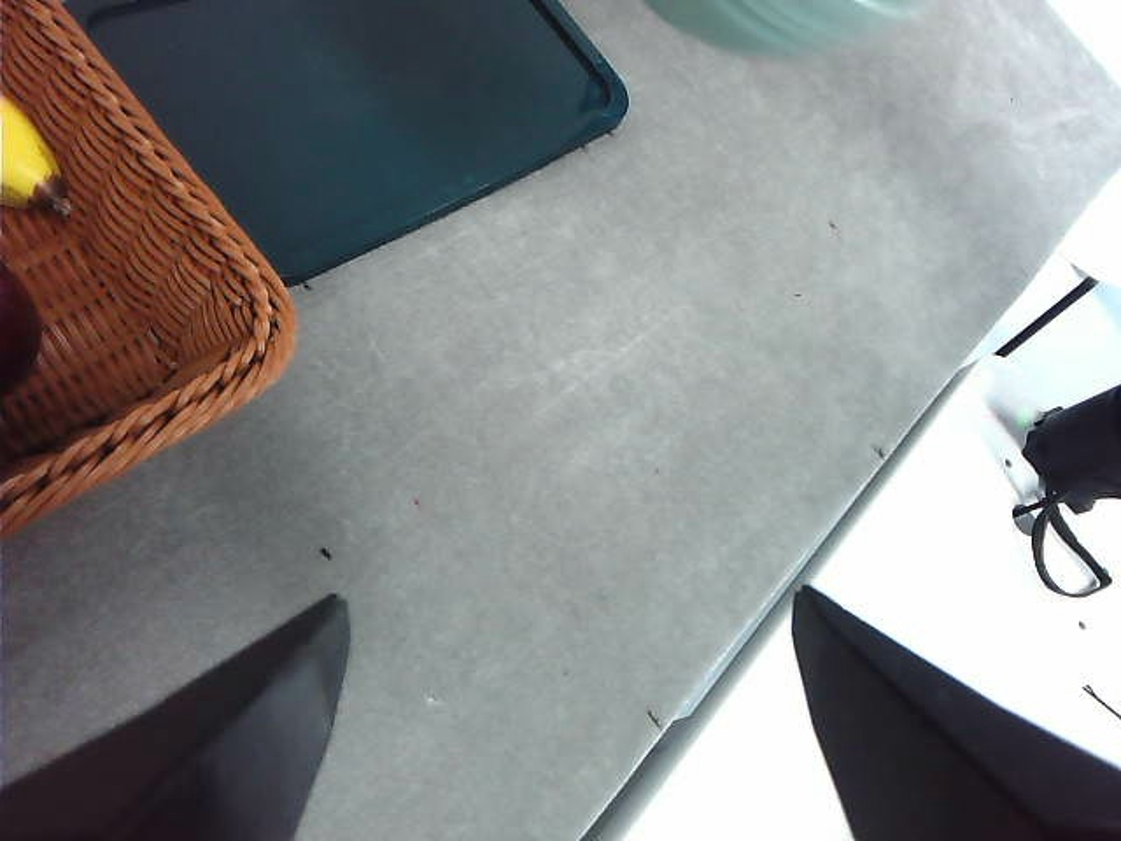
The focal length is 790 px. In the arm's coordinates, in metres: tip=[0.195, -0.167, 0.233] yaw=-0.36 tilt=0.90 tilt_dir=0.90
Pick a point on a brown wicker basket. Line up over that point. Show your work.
Brown wicker basket: pixel (169, 316)
Where the gripper would land: (376, 749)
Offset right in the image ≈ -0.100 m
Offset up in the image ≈ 0.149 m
Image right, in the arm's axes = (cos(yaw), sin(yaw)) = (cos(-0.36), sin(-0.36)) = (0.936, -0.352)
Image up, in the arm's axes = (-sin(yaw), cos(yaw)) = (0.352, 0.936)
Move = offset right × image right + offset up × image up = -0.100 × (0.936, -0.352) + 0.149 × (0.352, 0.936) = (-0.041, 0.175) m
Target = tip + move = (0.195, -0.167) + (-0.041, 0.175) = (0.154, 0.008) m
Length of the move = √((-0.041)² + 0.175²) = 0.180 m
Lined up before moving (within 0.02 m)? 0.180 ≥ 0.02, so no
